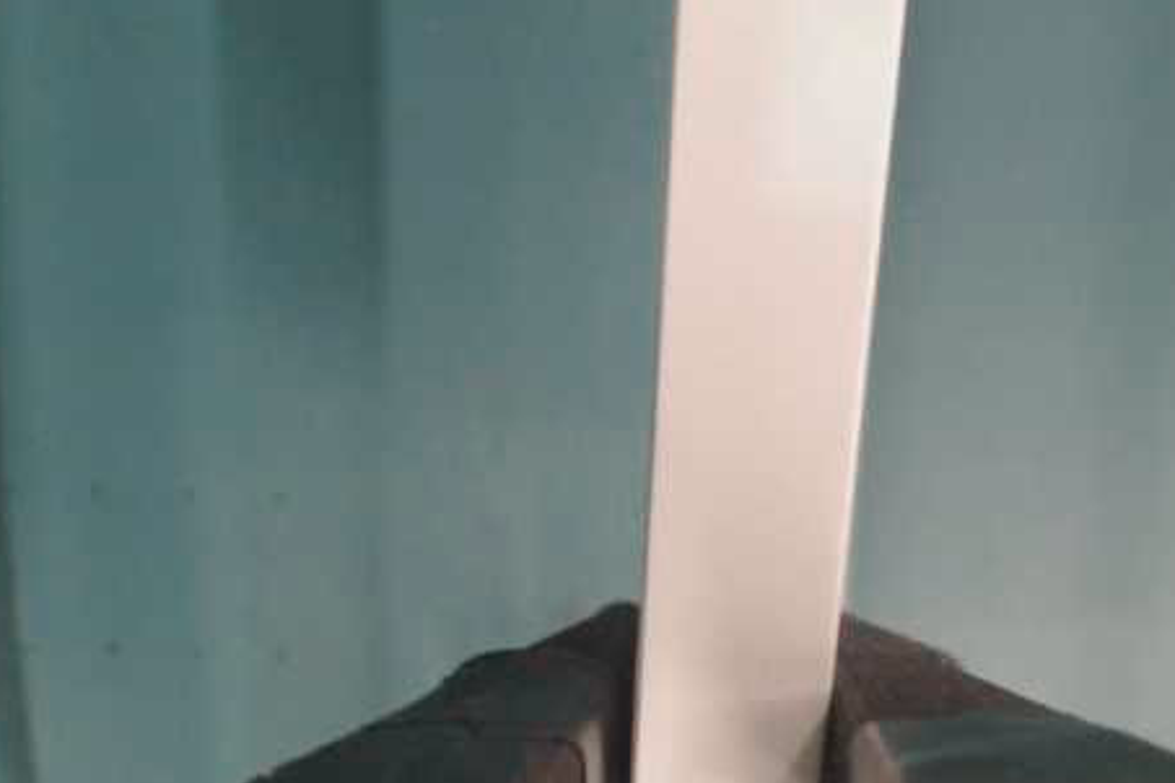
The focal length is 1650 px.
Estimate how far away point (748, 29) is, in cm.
11.3
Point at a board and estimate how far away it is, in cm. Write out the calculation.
Position in the image: (771, 320)
Edges: (649, 515), (848, 528)
Apparent span = √((848 − 649)² + (528 − 515)²) = 199 px
Real span ≈ 1.5 cm
Depth = focal length × real span ÷ apparent span = 1650 × 1.5 ÷ 199 = 12.4 cm
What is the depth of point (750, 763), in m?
0.130
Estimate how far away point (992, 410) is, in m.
0.373
